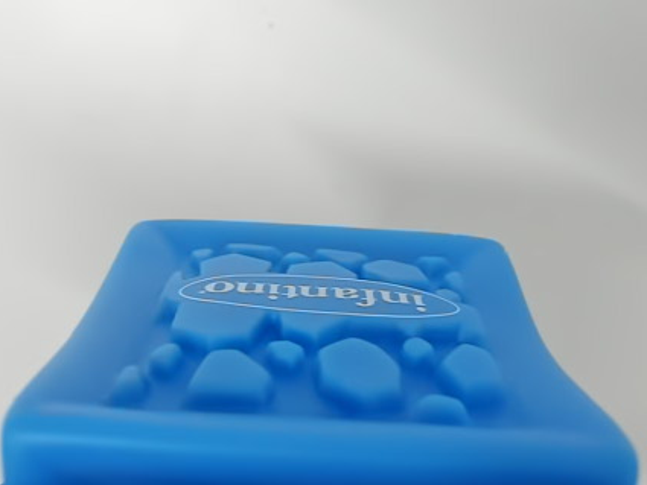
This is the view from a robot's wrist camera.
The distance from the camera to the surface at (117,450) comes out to 2.8 inches.
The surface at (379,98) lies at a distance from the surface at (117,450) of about 4.9 inches.
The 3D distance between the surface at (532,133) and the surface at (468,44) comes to 1.0 inches.
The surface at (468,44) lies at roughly 6.9 inches from the camera.
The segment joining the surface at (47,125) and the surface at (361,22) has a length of 3.1 inches.
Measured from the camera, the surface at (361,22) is 6.8 inches away.
